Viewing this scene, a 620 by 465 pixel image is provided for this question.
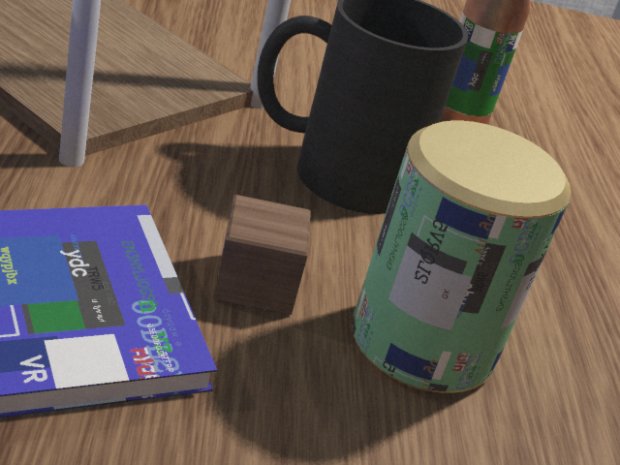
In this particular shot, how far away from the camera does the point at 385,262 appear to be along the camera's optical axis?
44.1 cm

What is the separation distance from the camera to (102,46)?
65.1 cm

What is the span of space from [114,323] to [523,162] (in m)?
0.194

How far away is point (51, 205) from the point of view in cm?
51.4

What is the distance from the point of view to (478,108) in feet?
2.221

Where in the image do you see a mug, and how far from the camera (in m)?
(366,94), 0.534 m

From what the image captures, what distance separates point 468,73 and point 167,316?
0.316 metres

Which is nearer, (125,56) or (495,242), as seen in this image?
(495,242)

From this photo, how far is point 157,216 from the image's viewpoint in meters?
0.527

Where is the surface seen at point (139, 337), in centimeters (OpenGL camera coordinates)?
(-7.5, -4.6, -42.8)

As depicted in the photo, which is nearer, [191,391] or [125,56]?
[191,391]

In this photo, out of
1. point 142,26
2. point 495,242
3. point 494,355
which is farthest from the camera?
point 142,26

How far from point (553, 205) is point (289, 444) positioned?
15.0 cm

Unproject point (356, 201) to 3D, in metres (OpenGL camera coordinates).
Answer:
(0.027, 0.018, -0.570)

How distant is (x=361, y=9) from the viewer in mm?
573

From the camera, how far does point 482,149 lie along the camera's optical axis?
1.415 ft

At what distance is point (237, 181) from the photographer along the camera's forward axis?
1.879 feet

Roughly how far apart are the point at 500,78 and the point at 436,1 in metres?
0.251
